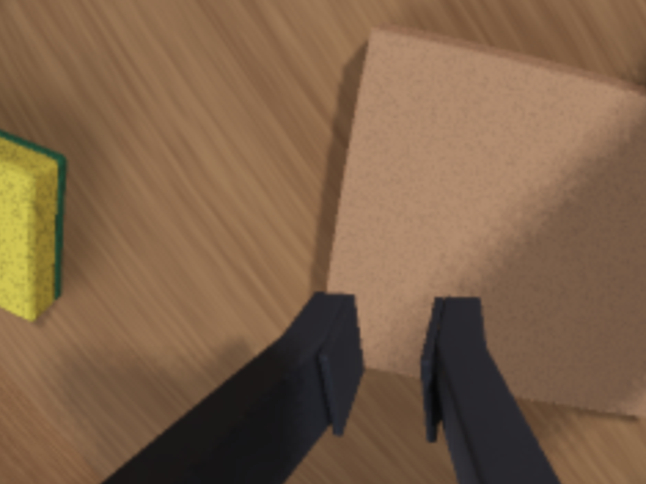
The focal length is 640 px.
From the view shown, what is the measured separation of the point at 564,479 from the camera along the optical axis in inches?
11.08

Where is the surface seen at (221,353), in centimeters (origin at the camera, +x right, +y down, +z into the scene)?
(-4.8, 5.1, 29.4)

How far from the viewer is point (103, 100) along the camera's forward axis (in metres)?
0.257

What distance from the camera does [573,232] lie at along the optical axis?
0.206 meters

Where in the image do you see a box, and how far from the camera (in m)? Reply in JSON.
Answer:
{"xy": [548, 218], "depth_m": 0.206}

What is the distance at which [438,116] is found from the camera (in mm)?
202

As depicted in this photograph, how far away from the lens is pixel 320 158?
24.3 cm

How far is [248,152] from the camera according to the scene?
0.250 metres

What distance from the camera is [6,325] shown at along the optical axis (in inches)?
12.88

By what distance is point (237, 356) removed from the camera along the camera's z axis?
11.51 inches
